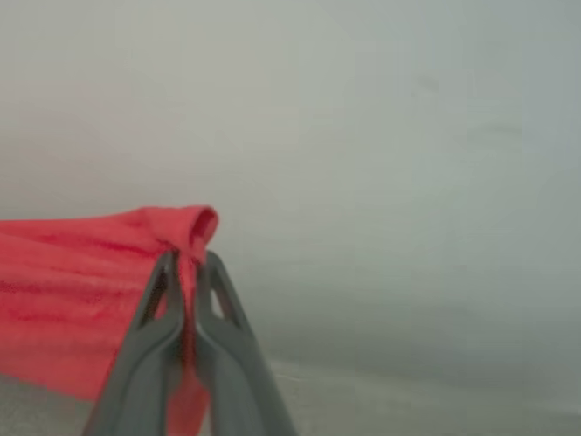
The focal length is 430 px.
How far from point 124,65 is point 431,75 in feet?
0.60

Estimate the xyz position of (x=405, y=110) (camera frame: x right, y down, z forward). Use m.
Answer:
(0.067, -0.065, 0.285)

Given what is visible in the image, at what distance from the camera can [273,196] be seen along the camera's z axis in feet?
1.07

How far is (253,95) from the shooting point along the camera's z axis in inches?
10.95

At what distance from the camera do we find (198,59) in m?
0.26

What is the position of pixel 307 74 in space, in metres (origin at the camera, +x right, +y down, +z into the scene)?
(0.009, -0.086, 0.270)

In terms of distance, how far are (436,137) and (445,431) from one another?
172mm

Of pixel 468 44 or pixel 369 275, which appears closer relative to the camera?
pixel 468 44

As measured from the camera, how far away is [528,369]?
1.446 feet

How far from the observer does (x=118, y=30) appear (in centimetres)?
24.9

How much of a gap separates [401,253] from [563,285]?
12.5cm

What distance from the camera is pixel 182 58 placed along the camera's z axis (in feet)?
0.86

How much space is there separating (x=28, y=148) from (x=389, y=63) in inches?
10.25

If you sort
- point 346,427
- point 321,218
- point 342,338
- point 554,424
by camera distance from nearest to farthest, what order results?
point 346,427 → point 554,424 → point 321,218 → point 342,338

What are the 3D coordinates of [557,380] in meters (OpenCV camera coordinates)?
(0.243, 0.151, 0.447)

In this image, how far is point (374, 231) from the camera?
0.35 metres

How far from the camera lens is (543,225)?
33.9 centimetres

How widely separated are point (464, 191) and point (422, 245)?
0.05 m

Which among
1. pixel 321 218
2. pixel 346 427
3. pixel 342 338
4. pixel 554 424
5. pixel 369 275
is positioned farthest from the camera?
pixel 342 338

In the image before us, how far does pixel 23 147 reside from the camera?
0.30m

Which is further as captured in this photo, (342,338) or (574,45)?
(342,338)

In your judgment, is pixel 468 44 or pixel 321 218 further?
pixel 321 218

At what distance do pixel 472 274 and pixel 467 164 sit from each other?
4.12 inches
